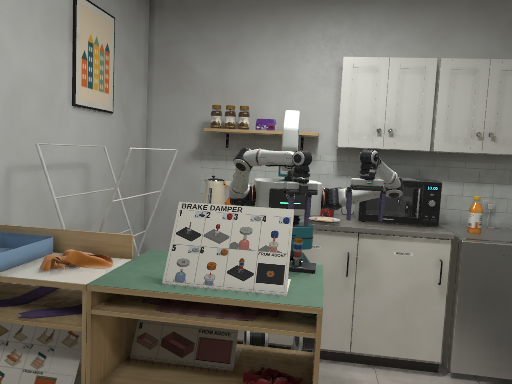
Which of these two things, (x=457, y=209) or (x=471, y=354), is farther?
(x=457, y=209)

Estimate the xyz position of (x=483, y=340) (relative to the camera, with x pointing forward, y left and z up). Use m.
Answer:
(2.591, -1.338, -0.873)

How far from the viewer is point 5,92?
1896 millimetres

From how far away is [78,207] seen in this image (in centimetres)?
252.3

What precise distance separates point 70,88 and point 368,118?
1.842 metres

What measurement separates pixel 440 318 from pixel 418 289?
214 millimetres

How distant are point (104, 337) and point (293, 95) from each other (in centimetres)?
220.9

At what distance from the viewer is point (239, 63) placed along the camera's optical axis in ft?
10.683

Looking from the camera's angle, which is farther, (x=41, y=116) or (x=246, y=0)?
(x=246, y=0)

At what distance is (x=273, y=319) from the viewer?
1.447 meters

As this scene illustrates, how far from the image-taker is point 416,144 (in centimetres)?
290.3

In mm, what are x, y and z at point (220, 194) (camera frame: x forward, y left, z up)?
(3002, 242, -17)

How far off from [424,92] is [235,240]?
1.961m

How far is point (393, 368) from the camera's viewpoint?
9.000 feet

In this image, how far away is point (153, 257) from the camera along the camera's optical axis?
6.043ft

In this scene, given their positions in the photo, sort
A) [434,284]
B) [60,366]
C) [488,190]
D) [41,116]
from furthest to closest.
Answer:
1. [488,190]
2. [434,284]
3. [41,116]
4. [60,366]

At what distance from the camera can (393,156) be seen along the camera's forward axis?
314.3 centimetres

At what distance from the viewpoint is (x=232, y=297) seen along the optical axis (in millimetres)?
1388

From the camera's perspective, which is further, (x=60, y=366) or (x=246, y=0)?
(x=246, y=0)

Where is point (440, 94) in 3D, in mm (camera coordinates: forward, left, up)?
(2854, -1195, 632)

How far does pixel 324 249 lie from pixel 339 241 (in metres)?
0.103

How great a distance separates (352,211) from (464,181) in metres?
0.796

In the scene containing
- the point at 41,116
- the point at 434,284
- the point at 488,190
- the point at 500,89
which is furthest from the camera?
the point at 488,190
